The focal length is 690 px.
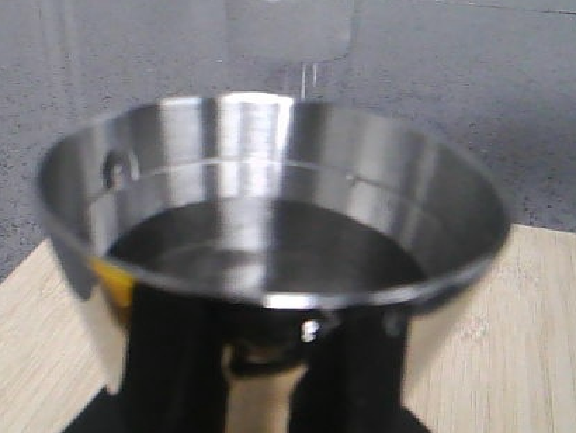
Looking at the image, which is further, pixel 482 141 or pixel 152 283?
pixel 482 141

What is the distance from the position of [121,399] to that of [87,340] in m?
0.200

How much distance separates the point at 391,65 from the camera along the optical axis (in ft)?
1.922

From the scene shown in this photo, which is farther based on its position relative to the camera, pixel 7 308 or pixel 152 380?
pixel 7 308

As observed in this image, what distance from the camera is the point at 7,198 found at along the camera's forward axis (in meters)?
0.379

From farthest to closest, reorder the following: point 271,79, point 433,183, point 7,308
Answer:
point 271,79, point 7,308, point 433,183

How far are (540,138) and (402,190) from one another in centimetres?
40.1

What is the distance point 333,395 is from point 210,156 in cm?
5.7

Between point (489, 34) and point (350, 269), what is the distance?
60.9 centimetres

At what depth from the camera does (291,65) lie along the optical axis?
0.575 meters

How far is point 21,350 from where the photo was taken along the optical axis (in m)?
0.260

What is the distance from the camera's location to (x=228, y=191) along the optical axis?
0.118m

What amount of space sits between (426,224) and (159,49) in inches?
20.65

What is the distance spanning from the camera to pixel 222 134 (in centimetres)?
11.4

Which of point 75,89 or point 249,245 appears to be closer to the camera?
point 249,245

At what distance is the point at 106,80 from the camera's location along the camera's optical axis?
0.528 metres

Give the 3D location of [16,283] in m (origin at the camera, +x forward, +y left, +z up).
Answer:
(0.292, 0.116, -0.029)

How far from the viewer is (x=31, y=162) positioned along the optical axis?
415mm

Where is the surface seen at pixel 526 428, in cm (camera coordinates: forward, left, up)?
(24.5, -8.0, -7.1)

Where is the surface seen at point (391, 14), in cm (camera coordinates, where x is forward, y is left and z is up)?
(71.1, -10.6, 20.7)

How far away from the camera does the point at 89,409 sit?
0.085m

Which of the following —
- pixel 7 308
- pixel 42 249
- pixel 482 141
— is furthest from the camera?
pixel 482 141

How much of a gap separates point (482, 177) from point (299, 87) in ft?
1.479
